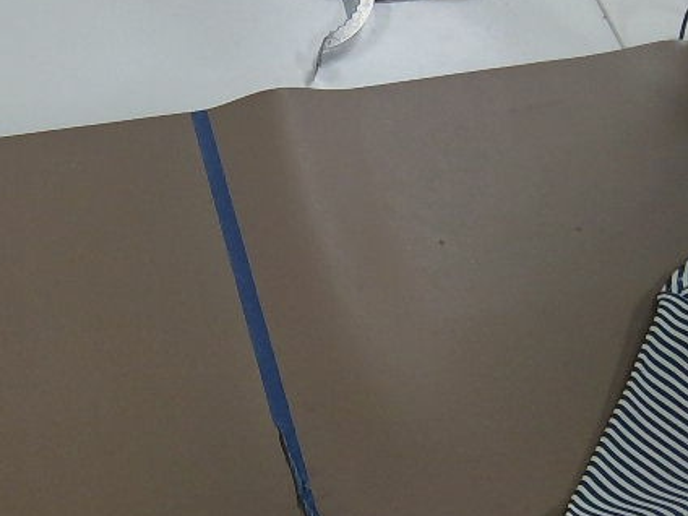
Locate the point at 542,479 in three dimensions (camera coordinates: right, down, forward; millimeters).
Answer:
(105, 117, 404)

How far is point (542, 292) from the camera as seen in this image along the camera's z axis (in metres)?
0.454

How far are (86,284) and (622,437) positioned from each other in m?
0.303

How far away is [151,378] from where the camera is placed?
0.383 m

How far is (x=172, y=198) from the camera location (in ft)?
1.407

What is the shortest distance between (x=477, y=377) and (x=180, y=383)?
0.532ft

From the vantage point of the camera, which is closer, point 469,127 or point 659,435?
point 659,435

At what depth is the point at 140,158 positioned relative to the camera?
436mm

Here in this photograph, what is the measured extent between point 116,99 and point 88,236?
0.194 meters

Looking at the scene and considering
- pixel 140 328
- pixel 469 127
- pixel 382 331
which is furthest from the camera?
pixel 469 127

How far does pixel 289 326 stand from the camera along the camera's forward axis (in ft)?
1.347

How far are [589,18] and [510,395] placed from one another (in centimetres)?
43.2

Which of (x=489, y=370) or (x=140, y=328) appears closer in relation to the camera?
(x=140, y=328)

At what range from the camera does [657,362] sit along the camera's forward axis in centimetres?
44.5

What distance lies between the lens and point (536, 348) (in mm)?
437

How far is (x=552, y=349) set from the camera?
439 mm

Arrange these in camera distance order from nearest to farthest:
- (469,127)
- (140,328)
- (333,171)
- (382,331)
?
1. (140,328)
2. (382,331)
3. (333,171)
4. (469,127)

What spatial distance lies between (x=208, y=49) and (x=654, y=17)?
417mm

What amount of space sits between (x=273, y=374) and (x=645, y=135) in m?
0.302

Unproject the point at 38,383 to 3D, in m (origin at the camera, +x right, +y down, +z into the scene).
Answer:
(-0.154, 0.063, 0.369)

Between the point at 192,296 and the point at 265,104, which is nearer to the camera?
the point at 192,296

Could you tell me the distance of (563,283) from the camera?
459mm

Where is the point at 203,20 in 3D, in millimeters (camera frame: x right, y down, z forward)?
(-115, -194, 617)
